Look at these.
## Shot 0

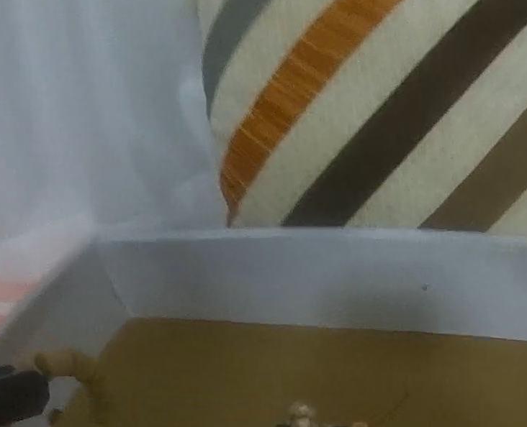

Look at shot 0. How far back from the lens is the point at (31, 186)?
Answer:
51.4 cm
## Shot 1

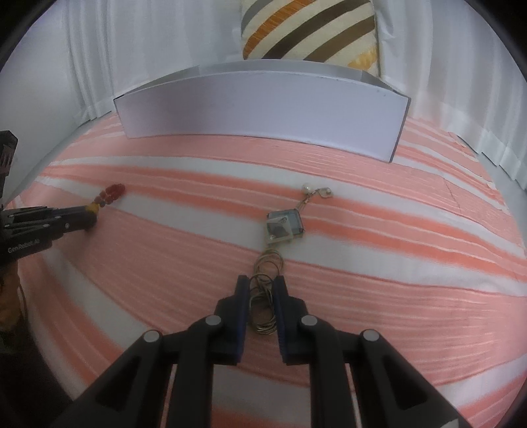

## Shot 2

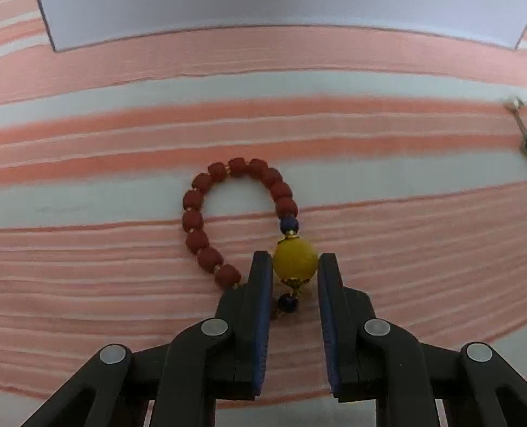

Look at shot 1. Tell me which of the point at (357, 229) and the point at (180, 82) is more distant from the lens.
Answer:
the point at (180, 82)
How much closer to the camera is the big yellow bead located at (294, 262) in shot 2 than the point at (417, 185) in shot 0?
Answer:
19.4 cm
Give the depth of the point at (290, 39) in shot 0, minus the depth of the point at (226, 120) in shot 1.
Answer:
7.5 cm
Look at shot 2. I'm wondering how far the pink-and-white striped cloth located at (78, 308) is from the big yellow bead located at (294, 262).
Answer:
9.1 cm
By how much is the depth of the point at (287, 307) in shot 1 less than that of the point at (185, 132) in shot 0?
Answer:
35.9 cm
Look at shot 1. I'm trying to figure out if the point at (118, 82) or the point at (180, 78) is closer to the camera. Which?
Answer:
the point at (180, 78)
